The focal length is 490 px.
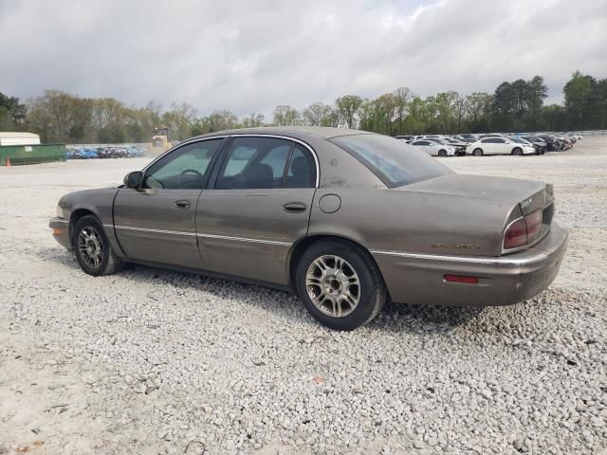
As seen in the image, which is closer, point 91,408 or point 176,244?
point 91,408

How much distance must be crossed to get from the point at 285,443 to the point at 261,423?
21 cm

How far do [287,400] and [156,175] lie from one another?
2.88 m

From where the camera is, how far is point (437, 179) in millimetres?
3844

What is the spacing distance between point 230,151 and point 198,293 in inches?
53.9

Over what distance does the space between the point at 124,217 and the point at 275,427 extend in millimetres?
3060

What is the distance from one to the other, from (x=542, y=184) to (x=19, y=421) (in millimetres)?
3848

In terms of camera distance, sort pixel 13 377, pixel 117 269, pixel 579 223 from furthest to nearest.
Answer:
1. pixel 579 223
2. pixel 117 269
3. pixel 13 377

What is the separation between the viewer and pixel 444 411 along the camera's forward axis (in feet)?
8.66

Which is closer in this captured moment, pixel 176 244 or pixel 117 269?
pixel 176 244

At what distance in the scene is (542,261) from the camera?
3145 millimetres

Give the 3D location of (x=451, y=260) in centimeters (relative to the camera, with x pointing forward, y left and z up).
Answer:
(313, -95, -21)

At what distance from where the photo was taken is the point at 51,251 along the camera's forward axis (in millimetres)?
6641

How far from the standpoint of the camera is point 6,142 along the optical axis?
63.8 meters

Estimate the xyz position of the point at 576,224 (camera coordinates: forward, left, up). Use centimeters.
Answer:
(714, -397, 5)

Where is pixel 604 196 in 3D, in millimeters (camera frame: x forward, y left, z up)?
(10039, -6162, 631)

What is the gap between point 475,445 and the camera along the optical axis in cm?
235

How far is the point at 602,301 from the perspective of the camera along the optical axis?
3.95 meters

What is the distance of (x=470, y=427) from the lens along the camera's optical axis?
249cm

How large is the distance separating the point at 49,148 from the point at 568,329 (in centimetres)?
4682

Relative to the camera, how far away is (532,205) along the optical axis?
330 centimetres

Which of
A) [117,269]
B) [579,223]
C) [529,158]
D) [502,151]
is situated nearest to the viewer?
[117,269]

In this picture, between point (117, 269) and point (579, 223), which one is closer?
point (117, 269)
